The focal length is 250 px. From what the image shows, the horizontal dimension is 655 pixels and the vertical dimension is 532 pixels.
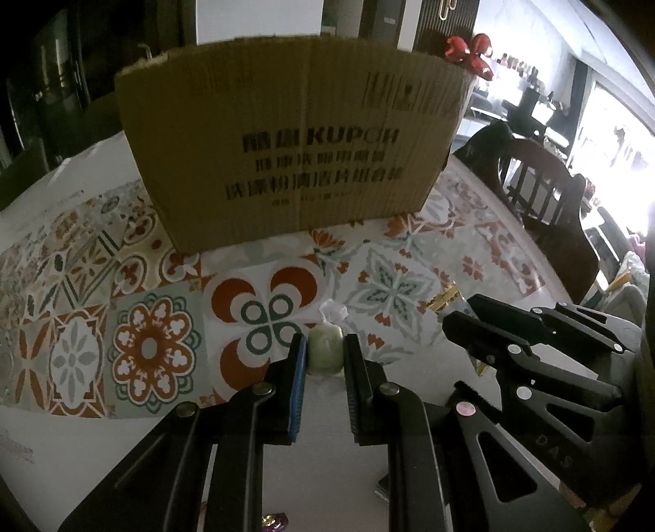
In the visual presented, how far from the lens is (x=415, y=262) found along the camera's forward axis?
20.0 centimetres

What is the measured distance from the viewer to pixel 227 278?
0.176 m

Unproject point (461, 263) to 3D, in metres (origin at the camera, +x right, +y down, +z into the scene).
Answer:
(0.124, -0.013, 0.205)

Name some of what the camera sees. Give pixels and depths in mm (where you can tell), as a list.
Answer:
- brown cardboard box (286, 139): 129 mm
- pale green wrapped candy (325, 354): 118 mm
- purple wrapped sweet (276, 524)
- dark wooden chair (544, 196)
- tile-patterned mat (155, 286): 165 mm
- red bow (470, 53)

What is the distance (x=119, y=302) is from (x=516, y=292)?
1.164 ft

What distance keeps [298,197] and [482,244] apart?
19.0 centimetres

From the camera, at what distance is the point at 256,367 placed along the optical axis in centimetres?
14.3

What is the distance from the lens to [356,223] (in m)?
0.218

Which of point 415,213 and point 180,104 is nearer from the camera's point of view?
point 180,104

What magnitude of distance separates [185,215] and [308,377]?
0.133 m

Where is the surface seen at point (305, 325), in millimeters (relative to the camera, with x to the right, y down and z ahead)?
(-12, 30, 161)

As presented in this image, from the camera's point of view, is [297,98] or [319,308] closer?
[297,98]

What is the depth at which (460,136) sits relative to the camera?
6.355 feet

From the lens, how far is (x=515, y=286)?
0.648ft

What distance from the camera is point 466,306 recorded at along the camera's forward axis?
0.449 ft

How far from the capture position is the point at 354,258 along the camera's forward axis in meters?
0.196

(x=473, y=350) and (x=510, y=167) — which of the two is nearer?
(x=473, y=350)

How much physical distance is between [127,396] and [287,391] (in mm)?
131
